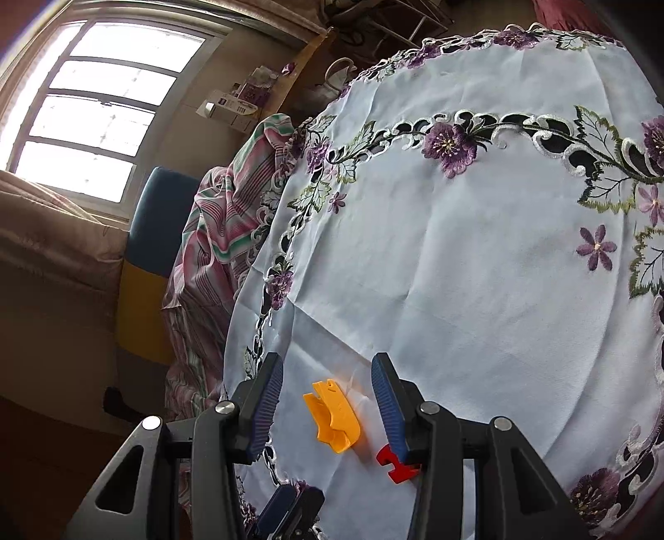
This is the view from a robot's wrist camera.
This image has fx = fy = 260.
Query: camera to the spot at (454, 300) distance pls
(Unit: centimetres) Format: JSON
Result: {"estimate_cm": 15.9}
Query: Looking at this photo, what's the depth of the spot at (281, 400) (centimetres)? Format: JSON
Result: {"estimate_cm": 30.3}
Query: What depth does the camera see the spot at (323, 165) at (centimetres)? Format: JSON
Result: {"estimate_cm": 34.0}
